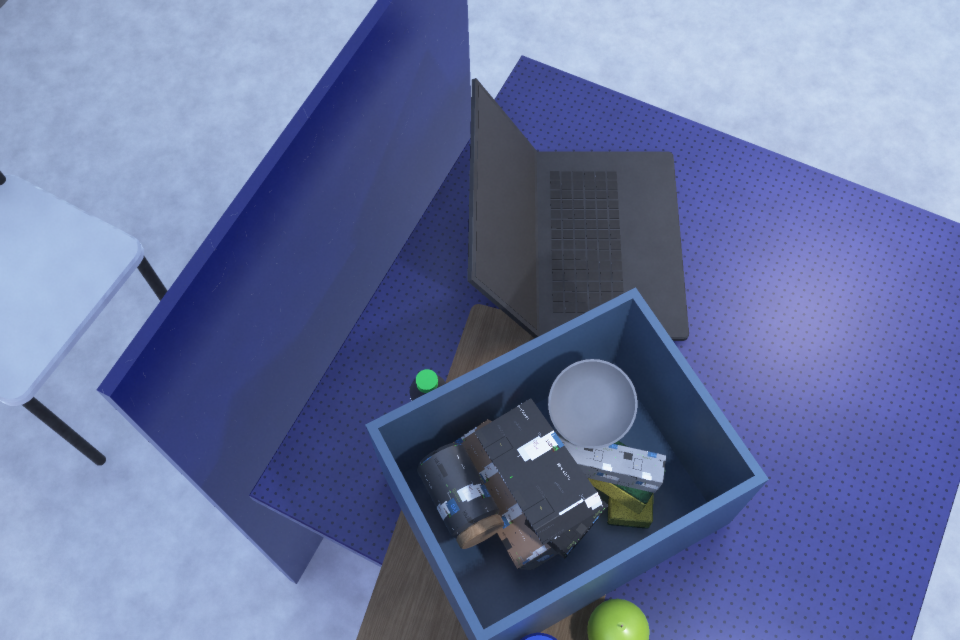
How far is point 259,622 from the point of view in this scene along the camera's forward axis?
2223 mm

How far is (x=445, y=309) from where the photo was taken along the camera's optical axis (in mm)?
1531

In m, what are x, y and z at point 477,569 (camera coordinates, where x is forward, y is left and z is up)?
(1.351, 0.003, -0.347)

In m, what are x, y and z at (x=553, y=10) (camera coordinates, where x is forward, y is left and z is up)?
(3.000, -0.227, 0.956)

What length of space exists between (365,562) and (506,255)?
43.78 inches

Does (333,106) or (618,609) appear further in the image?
(333,106)

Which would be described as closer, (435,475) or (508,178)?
(435,475)

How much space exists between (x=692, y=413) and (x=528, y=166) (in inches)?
20.82

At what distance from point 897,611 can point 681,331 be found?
1.608 ft

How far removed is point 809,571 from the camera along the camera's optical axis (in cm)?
134.7

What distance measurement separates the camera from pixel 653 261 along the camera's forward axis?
5.076 ft

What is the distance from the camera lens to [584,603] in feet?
4.246

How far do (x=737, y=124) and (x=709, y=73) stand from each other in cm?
19.7

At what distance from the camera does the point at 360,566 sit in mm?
2275

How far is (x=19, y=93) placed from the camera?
2893 mm

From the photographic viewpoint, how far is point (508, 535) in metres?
1.299

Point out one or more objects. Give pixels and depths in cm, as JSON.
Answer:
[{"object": "jar", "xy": [460, 495], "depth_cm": 126.1}, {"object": "bowl", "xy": [592, 403], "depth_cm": 130.2}]

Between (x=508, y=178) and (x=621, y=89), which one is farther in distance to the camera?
(x=621, y=89)
